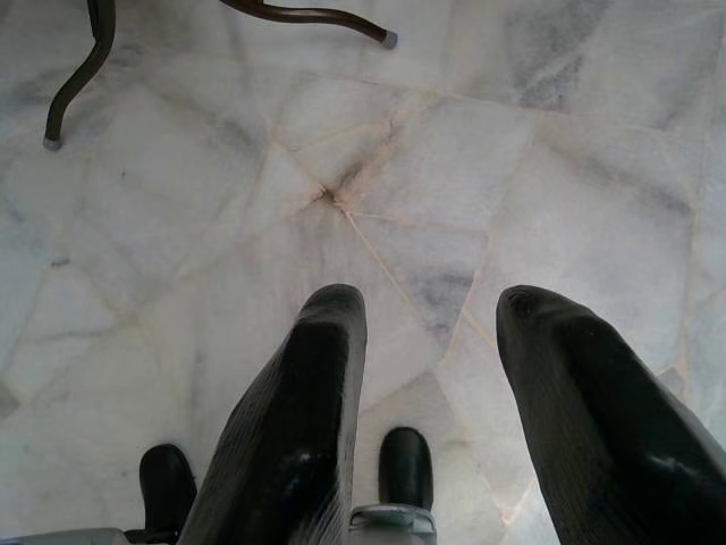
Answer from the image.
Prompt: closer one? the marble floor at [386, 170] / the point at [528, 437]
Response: The point at [528, 437].

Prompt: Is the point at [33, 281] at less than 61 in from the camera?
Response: Yes.

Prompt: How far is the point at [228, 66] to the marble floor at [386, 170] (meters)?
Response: 0.371 m.

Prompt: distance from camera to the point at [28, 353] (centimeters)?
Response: 72.5 cm.

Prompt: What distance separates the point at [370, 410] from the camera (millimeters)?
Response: 655 mm.

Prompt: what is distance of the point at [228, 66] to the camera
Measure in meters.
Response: 0.846 m.

